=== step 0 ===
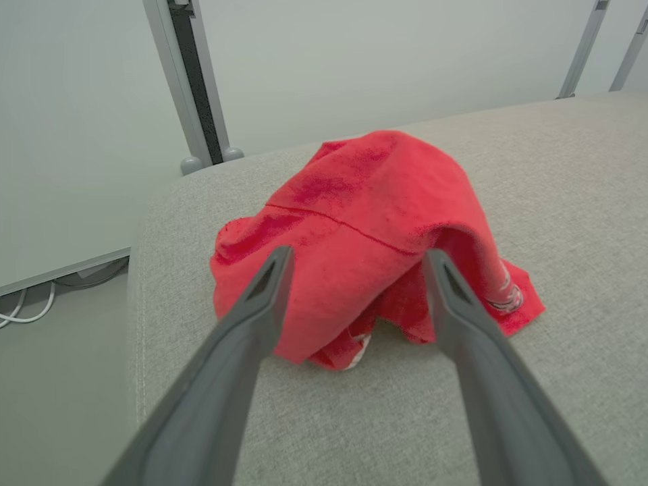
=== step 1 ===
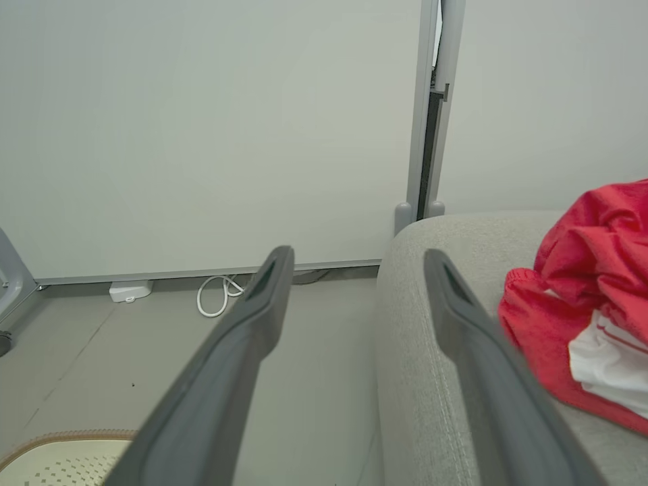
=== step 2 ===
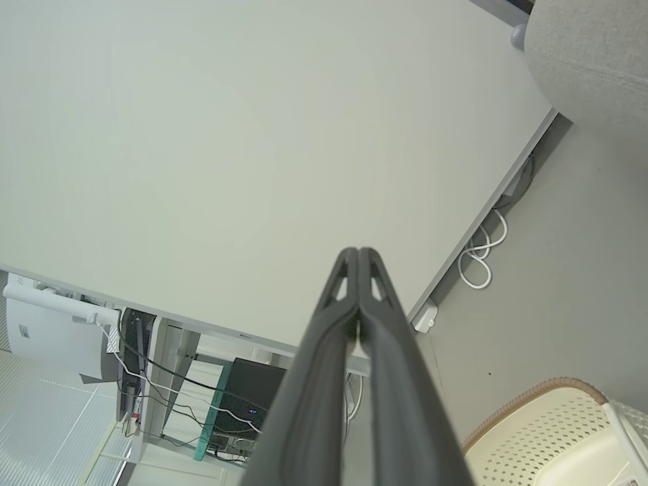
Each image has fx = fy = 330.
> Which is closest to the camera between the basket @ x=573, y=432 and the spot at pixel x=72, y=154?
The basket @ x=573, y=432.
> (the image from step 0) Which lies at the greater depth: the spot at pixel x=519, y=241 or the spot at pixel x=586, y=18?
The spot at pixel x=586, y=18.
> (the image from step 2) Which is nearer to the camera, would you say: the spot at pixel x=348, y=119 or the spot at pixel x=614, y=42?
The spot at pixel x=614, y=42.
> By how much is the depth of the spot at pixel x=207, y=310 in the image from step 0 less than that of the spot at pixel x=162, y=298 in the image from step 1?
0.664 meters.
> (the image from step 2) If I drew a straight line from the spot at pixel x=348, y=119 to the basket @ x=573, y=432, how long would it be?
0.651 meters.
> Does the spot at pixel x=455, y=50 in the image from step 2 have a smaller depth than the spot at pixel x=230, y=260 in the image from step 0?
No.
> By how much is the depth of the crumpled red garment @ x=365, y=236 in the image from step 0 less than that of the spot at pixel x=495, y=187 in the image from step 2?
0.591 meters.
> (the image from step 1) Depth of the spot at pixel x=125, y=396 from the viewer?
0.669 meters.
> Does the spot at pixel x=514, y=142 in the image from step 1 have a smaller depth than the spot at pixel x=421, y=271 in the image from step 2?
Yes.
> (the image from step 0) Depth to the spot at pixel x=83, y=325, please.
0.674 meters.
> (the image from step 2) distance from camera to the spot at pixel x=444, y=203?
0.754 meters.
